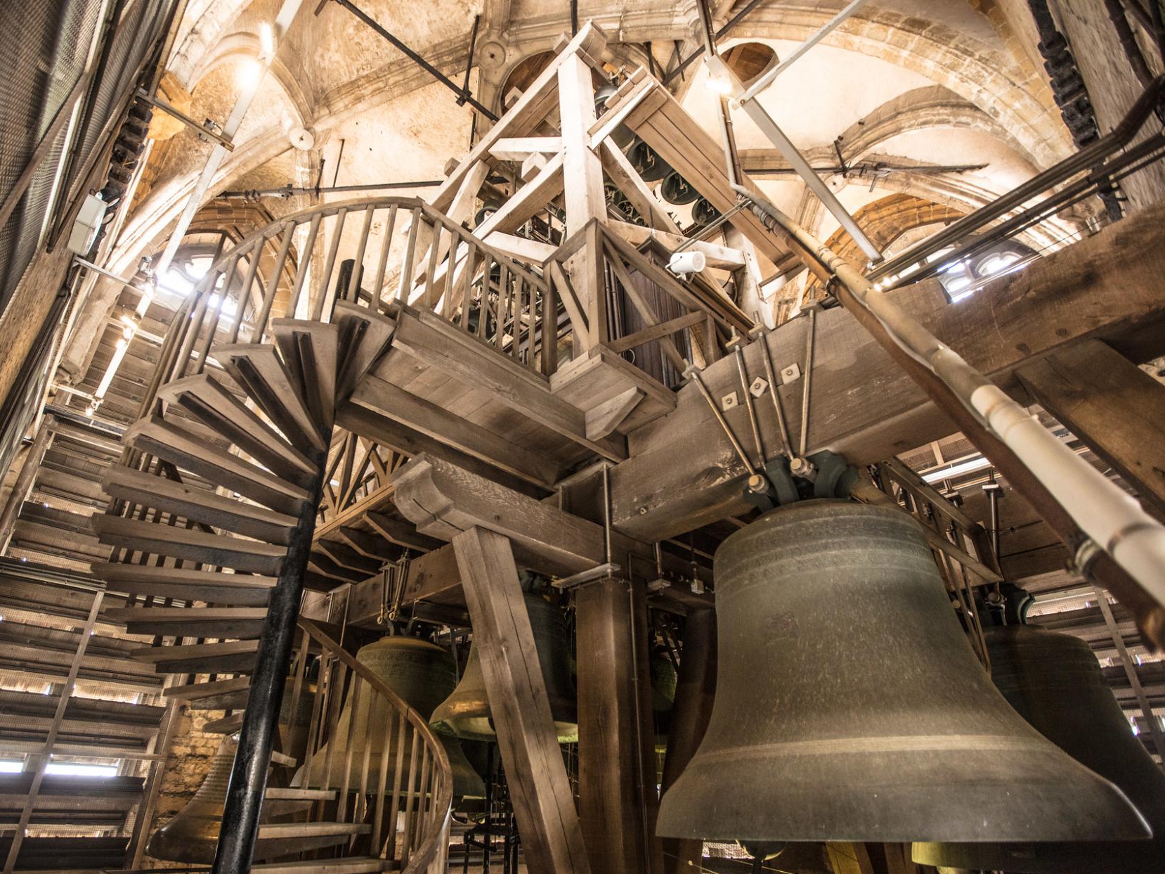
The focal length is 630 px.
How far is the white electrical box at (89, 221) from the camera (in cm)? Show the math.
Endpoints: (100, 194), (77, 255)
Physical size ≈ 34.8 cm
Size in pixels = √((100 - 77)² + (255 - 194)²) = 65 px
Depth = focal length × physical size / size in pixels = 630 × 34.8 / 65 = 337.3 cm
